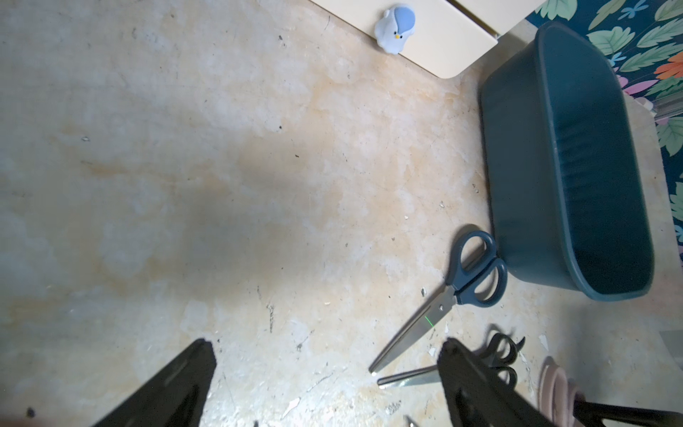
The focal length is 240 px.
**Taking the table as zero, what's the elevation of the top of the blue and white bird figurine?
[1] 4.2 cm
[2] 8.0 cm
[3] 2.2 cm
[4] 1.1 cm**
[1] 4.2 cm

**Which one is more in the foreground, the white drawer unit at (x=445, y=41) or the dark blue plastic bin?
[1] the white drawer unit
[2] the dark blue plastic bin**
[1] the white drawer unit

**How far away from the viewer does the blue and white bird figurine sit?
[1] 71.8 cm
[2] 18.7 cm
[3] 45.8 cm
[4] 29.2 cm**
[2] 18.7 cm

